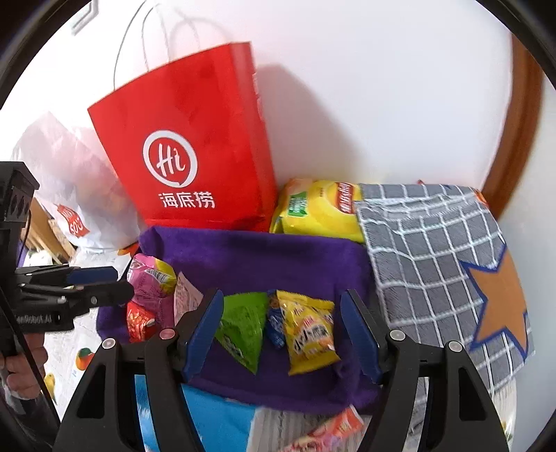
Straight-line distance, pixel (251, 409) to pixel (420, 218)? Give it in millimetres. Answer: Roughly 313 millimetres
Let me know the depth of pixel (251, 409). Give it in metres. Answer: Roughly 0.133 metres
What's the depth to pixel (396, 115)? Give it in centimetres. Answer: Roughly 25.7 centimetres
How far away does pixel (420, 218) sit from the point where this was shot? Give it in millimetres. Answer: Roughly 266 millimetres
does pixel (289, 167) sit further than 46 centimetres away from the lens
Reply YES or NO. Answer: NO
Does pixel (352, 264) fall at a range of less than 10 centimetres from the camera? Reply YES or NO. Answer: NO
